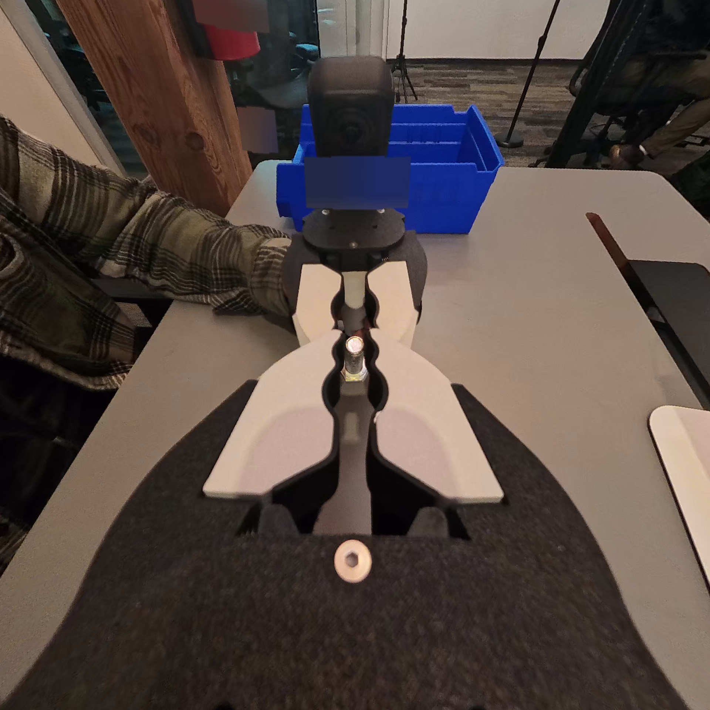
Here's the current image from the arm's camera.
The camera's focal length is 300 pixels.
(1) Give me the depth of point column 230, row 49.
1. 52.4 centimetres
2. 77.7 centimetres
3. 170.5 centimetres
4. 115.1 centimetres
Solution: 1. 52.4 centimetres
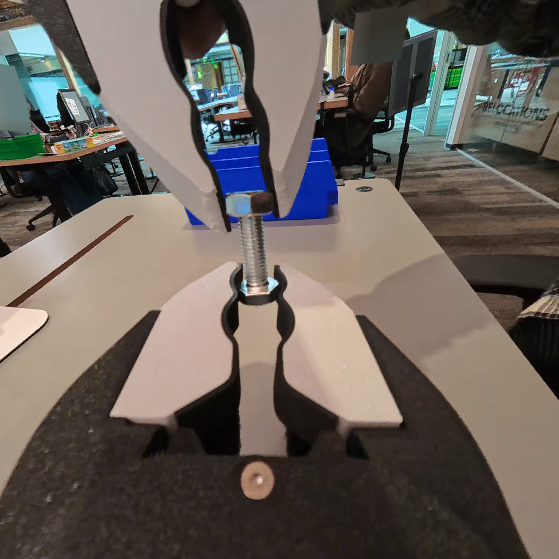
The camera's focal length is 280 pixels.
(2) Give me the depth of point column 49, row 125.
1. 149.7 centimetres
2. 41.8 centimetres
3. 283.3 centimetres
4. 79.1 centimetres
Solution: 3. 283.3 centimetres
